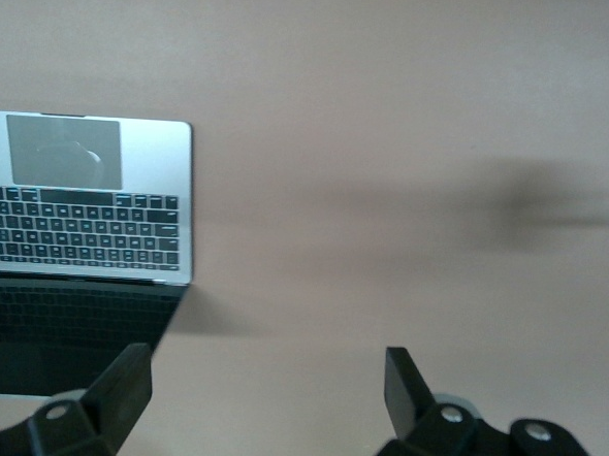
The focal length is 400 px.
What distance is the laptop located at (75,197) from the robot's fingertips in inches?
I'd put it at 17.1 in.
